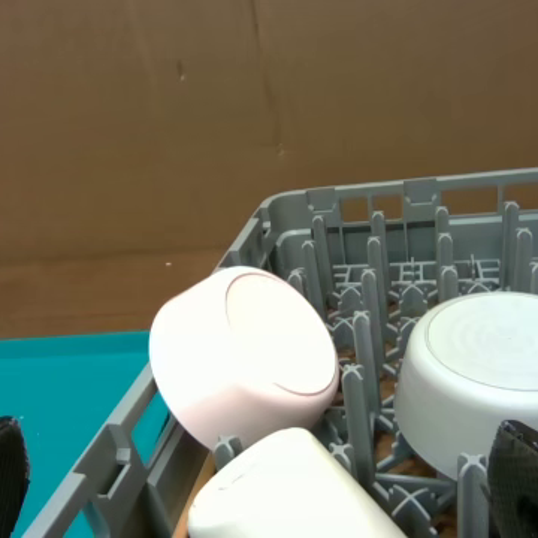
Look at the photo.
Laterally, the bowl at column 510, row 359 lies away from the gripper tips by 118 millimeters to the right.
Measured along the approach axis, the fingertips are short of the bowl at column 510, row 359 by 116 millimeters.
